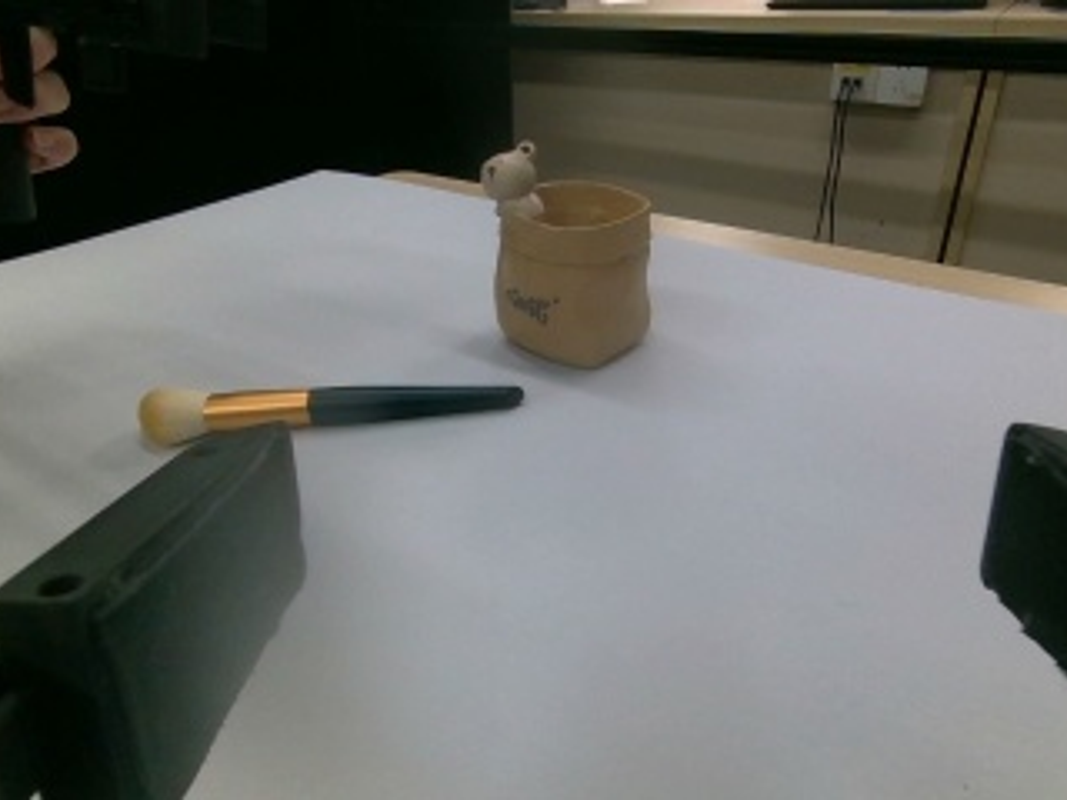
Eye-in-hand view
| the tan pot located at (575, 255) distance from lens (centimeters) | 34 |
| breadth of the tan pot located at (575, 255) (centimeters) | 8 |
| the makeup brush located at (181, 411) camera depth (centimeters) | 32 |
